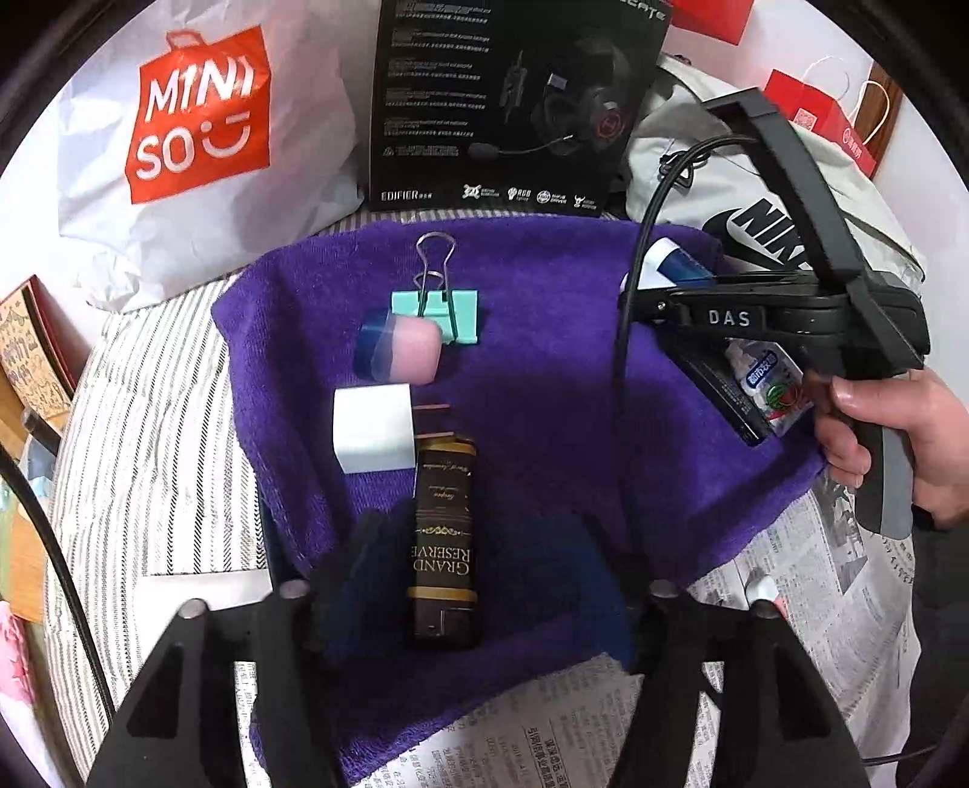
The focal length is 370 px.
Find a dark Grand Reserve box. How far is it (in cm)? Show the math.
Pixel: (444, 540)
Endpoints: (413, 542), (473, 542)
Apparent span = 473 - 413 = 60 px
Actual span ≈ 2.0 cm
Depth = focal length * actual span / apparent span = 370 * 2.0 / 60 = 12.3 cm
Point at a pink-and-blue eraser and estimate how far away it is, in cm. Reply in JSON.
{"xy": [403, 355], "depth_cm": 14.5}
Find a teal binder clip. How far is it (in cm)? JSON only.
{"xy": [443, 303], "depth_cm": 17.0}
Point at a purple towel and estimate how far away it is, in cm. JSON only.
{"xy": [545, 376], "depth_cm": 17.9}
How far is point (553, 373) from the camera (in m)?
0.18
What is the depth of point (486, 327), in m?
0.19
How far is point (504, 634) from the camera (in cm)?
11.5
